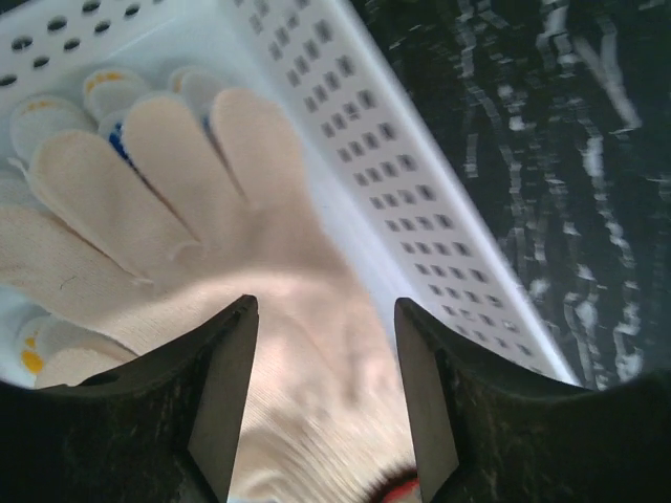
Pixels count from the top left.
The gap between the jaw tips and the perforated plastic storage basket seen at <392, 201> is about 74 millimeters.
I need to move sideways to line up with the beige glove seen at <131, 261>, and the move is 76 millimeters left.
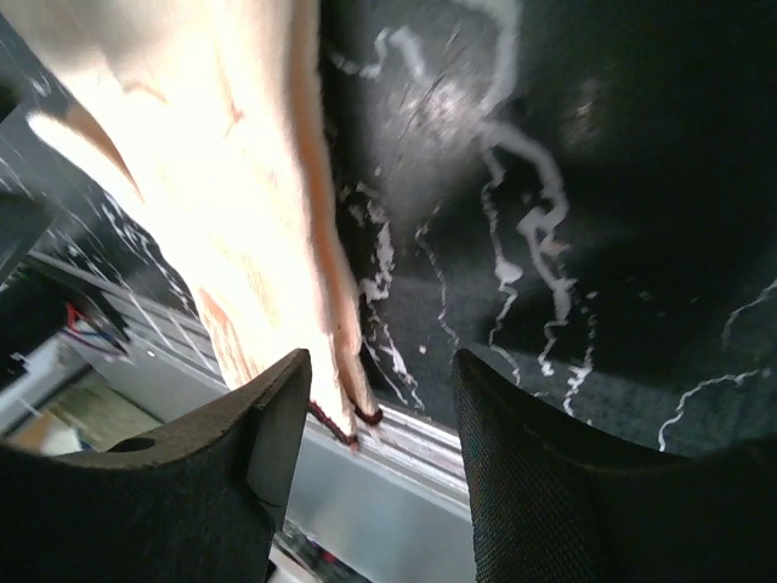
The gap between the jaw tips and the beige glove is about 84 millimeters.
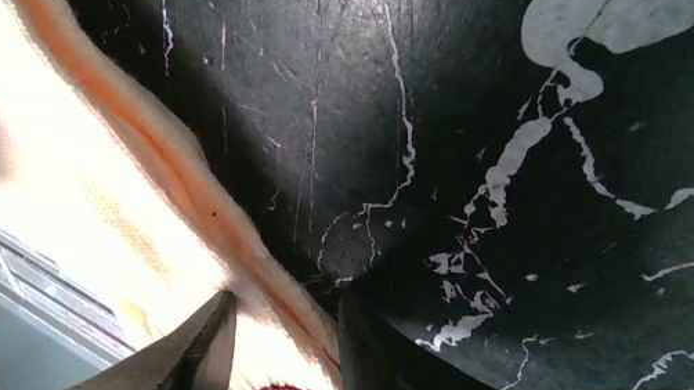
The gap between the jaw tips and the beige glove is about 65 millimeters.
